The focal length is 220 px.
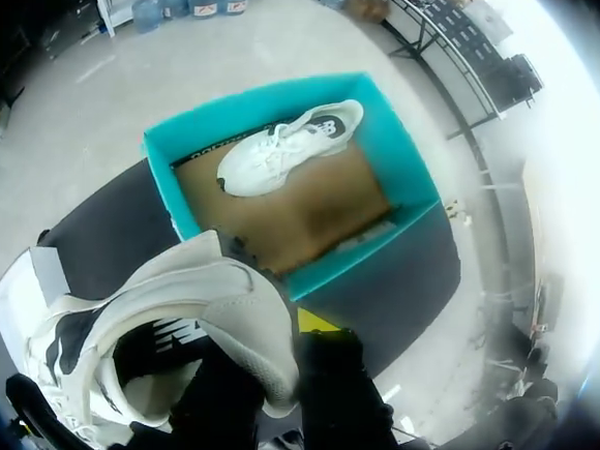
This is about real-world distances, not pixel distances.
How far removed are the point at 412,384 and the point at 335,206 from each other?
203.5cm

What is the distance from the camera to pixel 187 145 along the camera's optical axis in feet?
1.02

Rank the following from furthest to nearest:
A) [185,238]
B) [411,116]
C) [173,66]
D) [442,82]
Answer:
[442,82]
[411,116]
[173,66]
[185,238]

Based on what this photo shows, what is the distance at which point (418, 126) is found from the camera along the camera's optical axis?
169.2cm

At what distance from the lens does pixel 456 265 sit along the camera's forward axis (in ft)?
1.88

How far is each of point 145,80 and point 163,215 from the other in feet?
5.00

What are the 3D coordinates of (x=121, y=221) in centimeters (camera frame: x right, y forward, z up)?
(-34.2, 31.8, 0.8)

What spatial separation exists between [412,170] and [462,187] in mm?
2119

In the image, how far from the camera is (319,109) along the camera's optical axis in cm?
35.9

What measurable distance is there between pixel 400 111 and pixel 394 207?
168.9 cm

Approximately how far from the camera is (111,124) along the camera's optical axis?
3.058 feet

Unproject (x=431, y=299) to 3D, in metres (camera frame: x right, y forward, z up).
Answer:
(0.384, 0.521, -0.210)

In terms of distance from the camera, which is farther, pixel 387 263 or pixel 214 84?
pixel 214 84

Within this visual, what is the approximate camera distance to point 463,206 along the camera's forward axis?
1.79 m

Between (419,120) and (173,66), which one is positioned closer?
(173,66)

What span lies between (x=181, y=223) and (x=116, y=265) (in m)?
0.23

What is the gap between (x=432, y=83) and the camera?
6.436ft

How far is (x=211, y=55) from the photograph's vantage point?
3.844ft

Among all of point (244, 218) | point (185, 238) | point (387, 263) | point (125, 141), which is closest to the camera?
point (185, 238)

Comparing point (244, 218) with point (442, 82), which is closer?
point (244, 218)

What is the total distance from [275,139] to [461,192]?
2289mm

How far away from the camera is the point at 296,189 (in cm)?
42.5

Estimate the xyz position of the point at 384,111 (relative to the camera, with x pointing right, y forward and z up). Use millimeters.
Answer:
(162, 352, 215)
